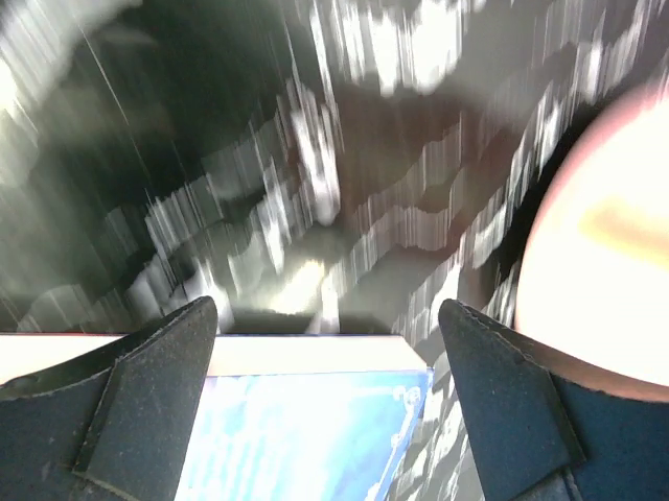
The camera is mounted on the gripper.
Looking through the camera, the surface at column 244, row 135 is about 0.144 meters away.
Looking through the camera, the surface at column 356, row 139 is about 0.165 meters away.
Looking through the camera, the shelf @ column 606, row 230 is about 0.186 meters away.
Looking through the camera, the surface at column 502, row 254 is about 0.234 meters away.
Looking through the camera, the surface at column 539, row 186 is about 0.226 meters away.
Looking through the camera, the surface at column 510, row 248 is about 0.235 meters away.
